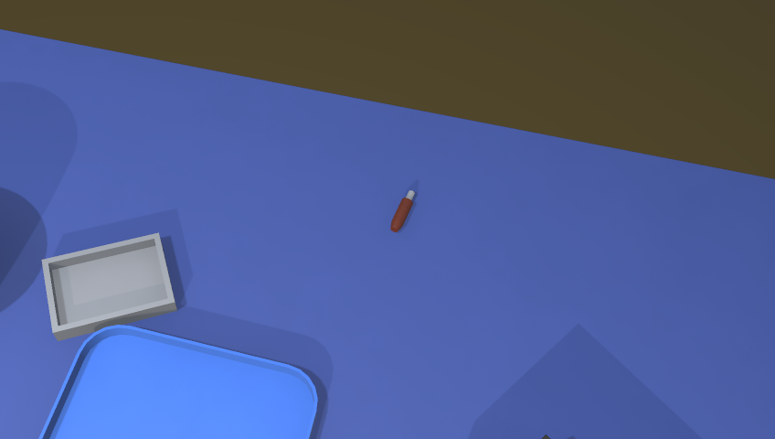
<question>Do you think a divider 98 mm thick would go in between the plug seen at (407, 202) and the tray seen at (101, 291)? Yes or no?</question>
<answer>yes</answer>
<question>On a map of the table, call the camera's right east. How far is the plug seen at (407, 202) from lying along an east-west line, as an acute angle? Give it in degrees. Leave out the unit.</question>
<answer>68</answer>
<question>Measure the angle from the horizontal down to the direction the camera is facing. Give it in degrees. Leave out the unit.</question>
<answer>59</answer>
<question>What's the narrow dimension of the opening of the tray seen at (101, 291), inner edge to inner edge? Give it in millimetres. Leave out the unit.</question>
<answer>55</answer>
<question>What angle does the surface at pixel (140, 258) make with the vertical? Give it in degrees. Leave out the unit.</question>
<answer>90</answer>
